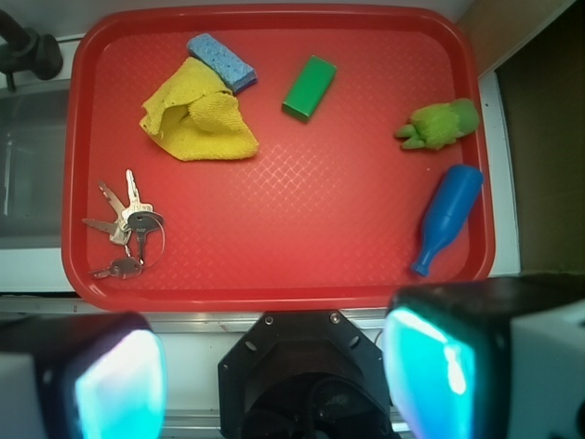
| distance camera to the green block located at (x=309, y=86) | 0.297 meters |
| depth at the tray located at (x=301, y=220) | 0.295 meters |
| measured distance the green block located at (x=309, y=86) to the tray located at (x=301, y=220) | 0.131 meters |
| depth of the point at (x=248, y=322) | 0.291 meters |
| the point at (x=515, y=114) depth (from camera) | 0.316 meters |
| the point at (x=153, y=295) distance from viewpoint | 0.275 meters |
